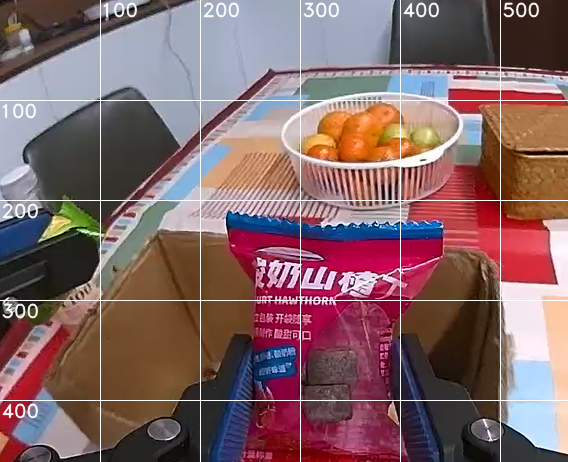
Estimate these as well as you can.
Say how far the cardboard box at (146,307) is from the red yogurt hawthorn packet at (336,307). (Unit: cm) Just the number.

23.8

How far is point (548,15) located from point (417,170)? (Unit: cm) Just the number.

209.2

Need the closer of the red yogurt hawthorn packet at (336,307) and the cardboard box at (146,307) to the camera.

red yogurt hawthorn packet

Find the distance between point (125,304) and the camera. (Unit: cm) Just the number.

28.4

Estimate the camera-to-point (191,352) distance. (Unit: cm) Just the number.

36.5

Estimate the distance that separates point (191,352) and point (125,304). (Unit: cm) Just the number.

10.1

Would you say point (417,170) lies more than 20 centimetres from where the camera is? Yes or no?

yes

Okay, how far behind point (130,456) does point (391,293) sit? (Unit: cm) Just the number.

3.5

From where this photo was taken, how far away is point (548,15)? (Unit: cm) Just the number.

184.0

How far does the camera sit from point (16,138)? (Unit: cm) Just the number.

98.3

